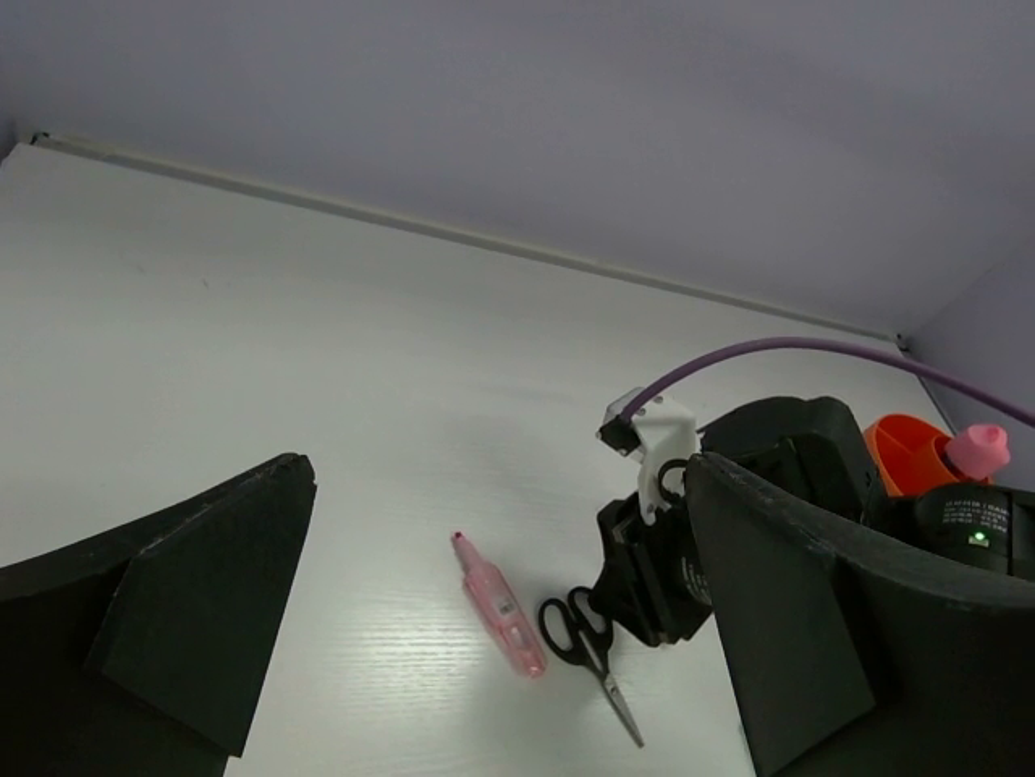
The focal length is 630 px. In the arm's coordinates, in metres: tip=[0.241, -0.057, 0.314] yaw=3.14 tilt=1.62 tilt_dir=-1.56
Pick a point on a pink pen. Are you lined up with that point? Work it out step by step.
Pink pen: at (490, 594)
Spot straight below the gripper: (332, 758)
Offset right in the picture ≈ 0.091 m
Offset up in the picture ≈ 0.110 m
Picture right, in the arm's axes = (cos(yaw), sin(yaw)) = (cos(3.14), sin(3.14)) = (-1.000, 0.002)
Picture up, in the arm's axes = (-sin(yaw), cos(yaw)) = (-0.002, -1.000)
Move = offset right × picture right + offset up × picture up = 0.091 × (-1.000, 0.002) + 0.110 × (-0.002, -1.000) = (-0.091, -0.110) m
Goal = tip + move = (0.241, -0.057) + (-0.091, -0.110) = (0.150, -0.167) m
Distance to move = √((-0.091)² + (-0.110)²) = 0.143 m
Lined up (within 0.02 m)? 0.143 ≥ 0.02, so no
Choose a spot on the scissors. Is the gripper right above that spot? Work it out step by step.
Scissors: at (591, 643)
Spot straight below the gripper: (332, 758)
Offset right in the picture ≈ 0.172 m
Offset up in the picture ≈ 0.088 m
Picture right, in the arm's axes = (cos(yaw), sin(yaw)) = (cos(3.14), sin(3.14)) = (-1.000, 0.002)
Picture up, in the arm's axes = (-sin(yaw), cos(yaw)) = (-0.002, -1.000)
Move = offset right × picture right + offset up × picture up = 0.172 × (-1.000, 0.002) + 0.088 × (-0.002, -1.000) = (-0.172, -0.088) m
Goal = tip + move = (0.241, -0.057) + (-0.172, -0.088) = (0.069, -0.145) m
Distance to move = √((-0.172)² + (-0.088)²) = 0.193 m
Lined up (within 0.02 m)? 0.193 ≥ 0.02, so no
